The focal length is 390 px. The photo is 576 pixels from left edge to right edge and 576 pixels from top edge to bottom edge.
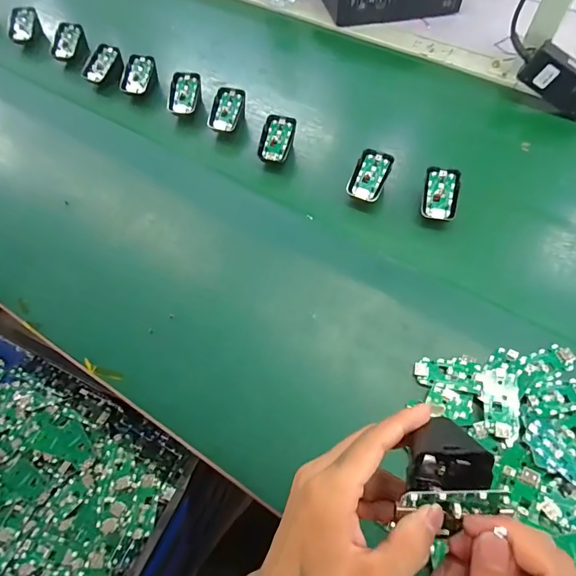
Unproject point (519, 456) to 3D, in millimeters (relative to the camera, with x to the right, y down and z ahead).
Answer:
(210, 153, 350)

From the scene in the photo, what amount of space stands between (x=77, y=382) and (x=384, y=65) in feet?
2.466

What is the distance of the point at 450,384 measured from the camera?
388 mm

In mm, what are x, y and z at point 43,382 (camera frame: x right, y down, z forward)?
(-329, 128, 536)

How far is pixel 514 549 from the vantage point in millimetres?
184

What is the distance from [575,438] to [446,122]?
1.892ft

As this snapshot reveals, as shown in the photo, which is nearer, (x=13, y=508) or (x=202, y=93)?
(x=13, y=508)

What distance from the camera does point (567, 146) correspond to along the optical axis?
65.1cm

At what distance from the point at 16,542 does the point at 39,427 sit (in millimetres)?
130

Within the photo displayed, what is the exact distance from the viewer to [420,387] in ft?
1.289

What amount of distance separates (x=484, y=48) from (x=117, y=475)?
0.865m

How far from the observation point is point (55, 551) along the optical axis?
45.9 cm

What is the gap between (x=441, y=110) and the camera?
28.36 inches

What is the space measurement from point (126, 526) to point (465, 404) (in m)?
0.396

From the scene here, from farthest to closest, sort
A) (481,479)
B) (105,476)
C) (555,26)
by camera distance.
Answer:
(555,26) → (105,476) → (481,479)

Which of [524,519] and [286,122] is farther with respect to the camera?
[286,122]

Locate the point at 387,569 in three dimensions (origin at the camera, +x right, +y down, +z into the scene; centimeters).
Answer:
(5.2, 14.5, 20.0)

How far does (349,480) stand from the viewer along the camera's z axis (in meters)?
0.204

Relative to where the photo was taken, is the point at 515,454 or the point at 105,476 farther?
the point at 105,476

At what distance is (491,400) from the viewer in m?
0.374

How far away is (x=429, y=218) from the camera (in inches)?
19.76

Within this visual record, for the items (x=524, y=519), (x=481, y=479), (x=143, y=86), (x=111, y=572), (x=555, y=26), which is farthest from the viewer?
(x=143, y=86)

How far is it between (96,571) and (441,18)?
1008 mm
